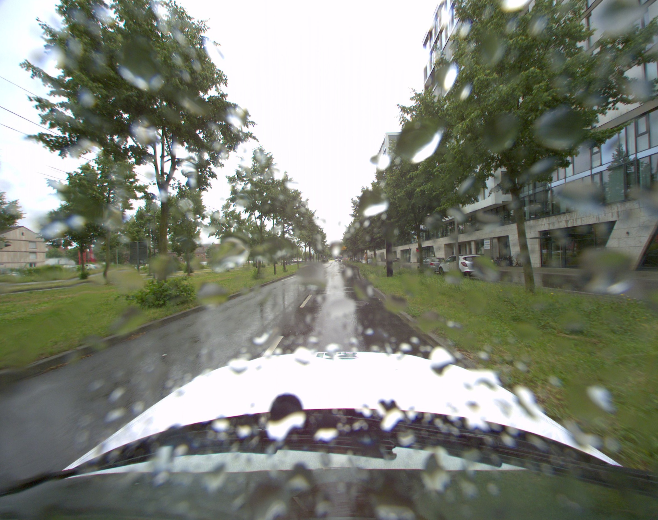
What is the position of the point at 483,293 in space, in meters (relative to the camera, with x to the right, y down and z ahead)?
(4.71, 0.99, 7.45)

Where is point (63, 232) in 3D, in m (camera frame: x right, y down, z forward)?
(-27.59, -2.81, 26.24)

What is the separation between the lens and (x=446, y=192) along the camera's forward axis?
29.6 ft

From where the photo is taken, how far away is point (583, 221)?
18.8 meters

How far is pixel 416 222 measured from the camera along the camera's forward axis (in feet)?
59.3

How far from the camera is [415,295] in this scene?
856cm

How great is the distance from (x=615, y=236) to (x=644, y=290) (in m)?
3.72

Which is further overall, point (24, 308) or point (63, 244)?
point (63, 244)

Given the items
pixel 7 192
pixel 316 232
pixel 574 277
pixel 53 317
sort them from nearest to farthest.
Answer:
pixel 53 317 → pixel 574 277 → pixel 7 192 → pixel 316 232

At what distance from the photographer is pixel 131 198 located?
19.0 m

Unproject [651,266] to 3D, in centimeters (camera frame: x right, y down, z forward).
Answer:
(1993, 39, 1493)

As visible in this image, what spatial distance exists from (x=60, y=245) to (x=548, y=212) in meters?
49.7

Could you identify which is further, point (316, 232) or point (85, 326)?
point (316, 232)

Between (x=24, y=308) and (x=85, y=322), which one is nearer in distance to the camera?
(x=85, y=322)

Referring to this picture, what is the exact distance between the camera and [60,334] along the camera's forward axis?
4576mm

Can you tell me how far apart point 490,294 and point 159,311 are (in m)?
9.23

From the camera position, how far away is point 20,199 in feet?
70.7

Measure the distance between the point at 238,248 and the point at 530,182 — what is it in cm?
6941

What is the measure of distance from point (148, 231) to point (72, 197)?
77.5ft

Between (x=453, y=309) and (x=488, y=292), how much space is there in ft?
7.72

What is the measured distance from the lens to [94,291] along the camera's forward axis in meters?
13.4

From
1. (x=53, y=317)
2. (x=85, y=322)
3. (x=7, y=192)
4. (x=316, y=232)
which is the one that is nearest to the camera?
(x=85, y=322)

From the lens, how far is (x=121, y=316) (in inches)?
245
